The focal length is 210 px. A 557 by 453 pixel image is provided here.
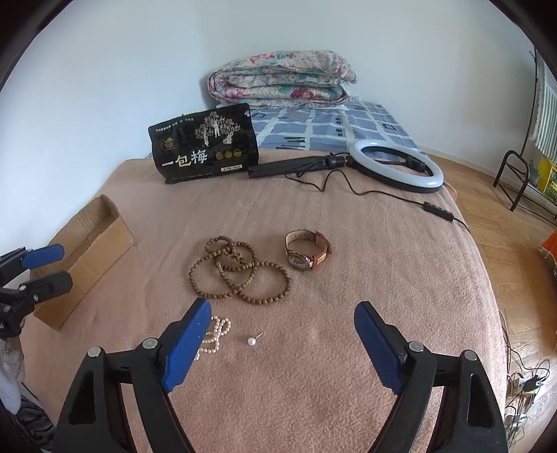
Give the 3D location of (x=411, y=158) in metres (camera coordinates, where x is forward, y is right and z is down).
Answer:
(0.466, 0.353, -0.225)

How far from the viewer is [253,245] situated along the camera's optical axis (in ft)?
0.992

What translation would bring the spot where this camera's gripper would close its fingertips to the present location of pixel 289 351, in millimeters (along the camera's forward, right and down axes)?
(70, 9, 75)

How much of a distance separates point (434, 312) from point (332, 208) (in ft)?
0.747

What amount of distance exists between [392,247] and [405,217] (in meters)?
0.087

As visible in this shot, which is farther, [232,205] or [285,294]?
[232,205]

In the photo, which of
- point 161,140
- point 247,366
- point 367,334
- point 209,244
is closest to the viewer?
point 367,334

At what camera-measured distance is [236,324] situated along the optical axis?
22.2 centimetres

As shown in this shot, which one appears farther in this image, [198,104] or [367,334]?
[198,104]

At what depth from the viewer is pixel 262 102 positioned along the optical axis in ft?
3.035

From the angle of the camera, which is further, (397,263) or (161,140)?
(161,140)

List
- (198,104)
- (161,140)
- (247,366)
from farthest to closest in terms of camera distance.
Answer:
(198,104), (161,140), (247,366)

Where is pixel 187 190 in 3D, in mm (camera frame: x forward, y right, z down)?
(419, -199, -109)

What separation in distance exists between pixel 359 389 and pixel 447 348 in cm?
12.3

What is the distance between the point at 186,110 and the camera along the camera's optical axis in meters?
0.824

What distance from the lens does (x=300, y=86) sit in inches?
34.09

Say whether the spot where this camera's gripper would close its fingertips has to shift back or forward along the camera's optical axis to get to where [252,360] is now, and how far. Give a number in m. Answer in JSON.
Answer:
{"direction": "forward", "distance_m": 0.065}

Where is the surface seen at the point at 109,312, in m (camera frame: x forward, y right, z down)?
(0.229, -0.251, 0.103)

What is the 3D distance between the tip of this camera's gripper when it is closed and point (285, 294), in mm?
115

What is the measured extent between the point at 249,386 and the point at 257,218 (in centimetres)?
24.6

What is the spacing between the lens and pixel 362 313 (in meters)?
0.094

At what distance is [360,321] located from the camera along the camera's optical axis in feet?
0.319

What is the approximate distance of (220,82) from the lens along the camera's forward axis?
2.774 ft

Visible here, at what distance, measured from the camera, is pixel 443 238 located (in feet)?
0.935

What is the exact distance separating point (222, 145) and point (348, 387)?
45.8 cm

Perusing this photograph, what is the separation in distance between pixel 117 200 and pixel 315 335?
54.8 cm

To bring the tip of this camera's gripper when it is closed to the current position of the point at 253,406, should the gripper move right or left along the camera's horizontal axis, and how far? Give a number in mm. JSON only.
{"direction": "left", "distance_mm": 27}
